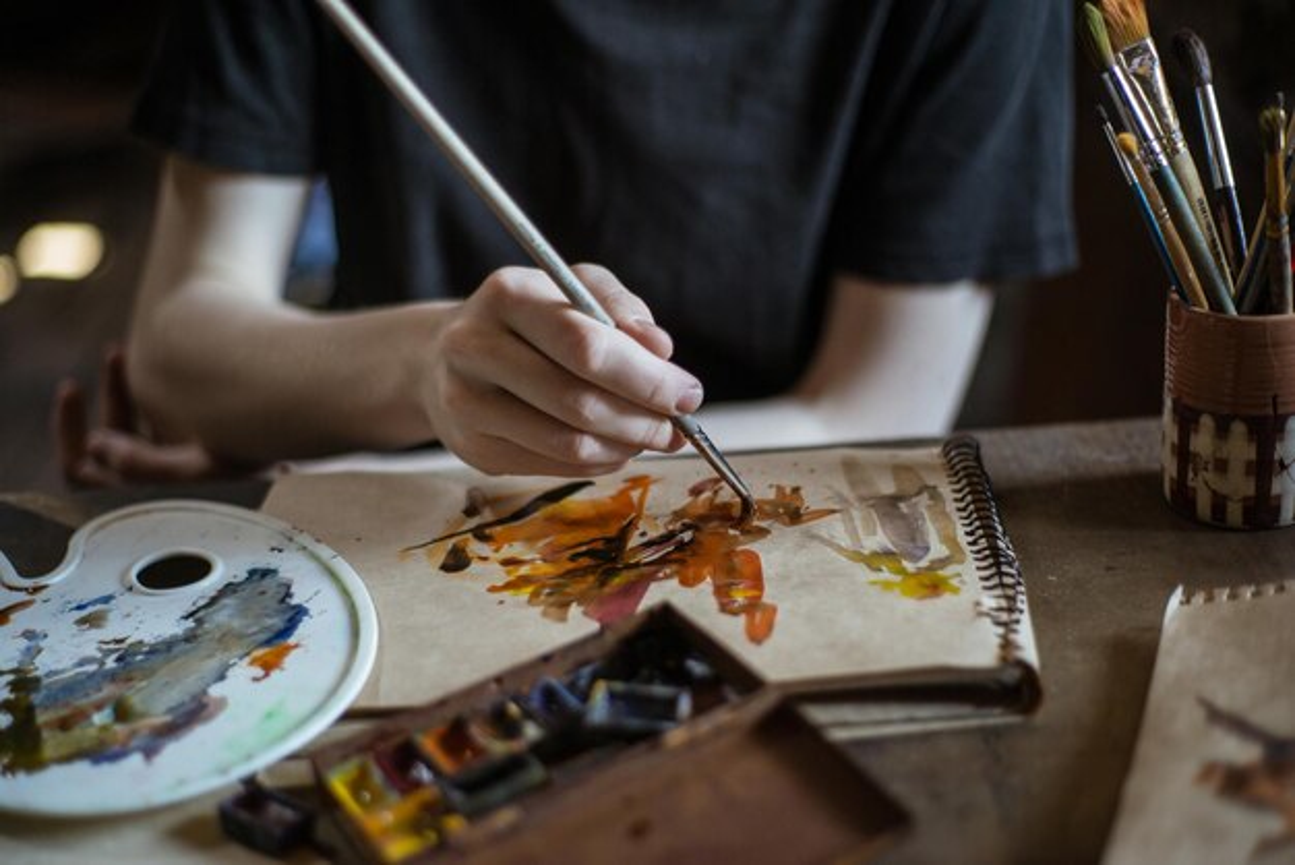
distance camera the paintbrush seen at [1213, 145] 80.8 centimetres.
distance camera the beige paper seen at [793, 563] 78.8 centimetres.
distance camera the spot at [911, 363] 110.6 centimetres.
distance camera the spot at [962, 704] 72.5 centimetres.
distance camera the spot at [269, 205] 110.4 centimetres.
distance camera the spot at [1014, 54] 107.9 centimetres.
